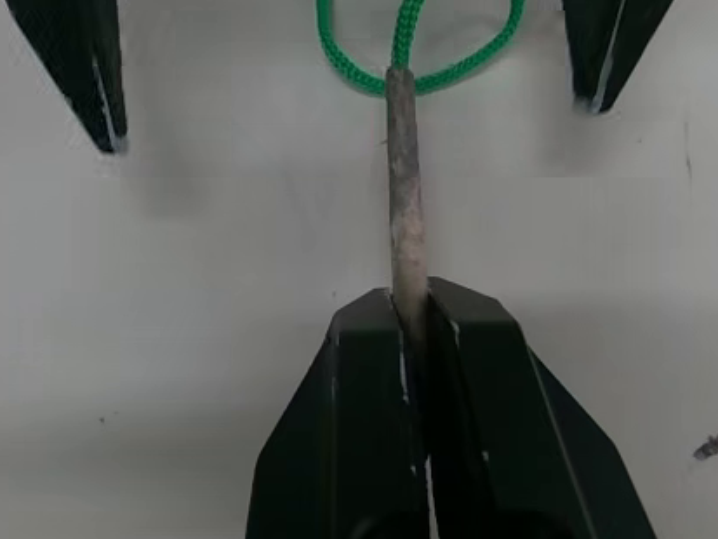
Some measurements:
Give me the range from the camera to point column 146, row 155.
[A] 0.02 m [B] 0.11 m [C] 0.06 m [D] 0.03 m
B

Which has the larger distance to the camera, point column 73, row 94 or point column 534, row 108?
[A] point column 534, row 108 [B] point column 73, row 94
A

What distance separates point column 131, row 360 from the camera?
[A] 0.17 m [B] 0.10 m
B

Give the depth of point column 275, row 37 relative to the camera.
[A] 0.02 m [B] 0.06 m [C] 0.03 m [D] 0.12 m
D

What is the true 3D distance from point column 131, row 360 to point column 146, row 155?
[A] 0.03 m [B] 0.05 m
A

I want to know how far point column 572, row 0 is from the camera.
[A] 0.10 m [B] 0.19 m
A

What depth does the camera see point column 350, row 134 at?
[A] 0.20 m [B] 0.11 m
B

